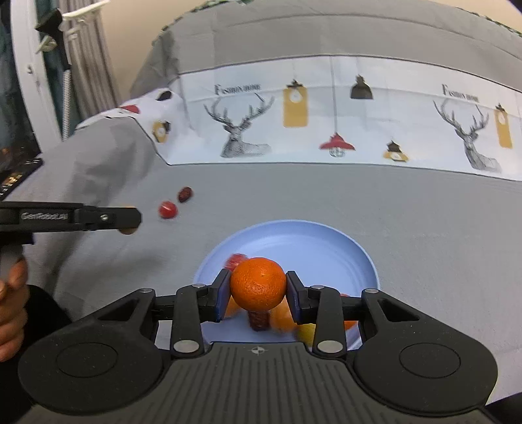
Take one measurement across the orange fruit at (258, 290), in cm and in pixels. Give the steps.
True size ~ 3.0 cm
Opposite edges: (258, 257), (258, 311)
Apparent size = 311 - 257 = 54 px
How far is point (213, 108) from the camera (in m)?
0.629
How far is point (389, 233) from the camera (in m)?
0.315
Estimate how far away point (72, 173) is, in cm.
34.5
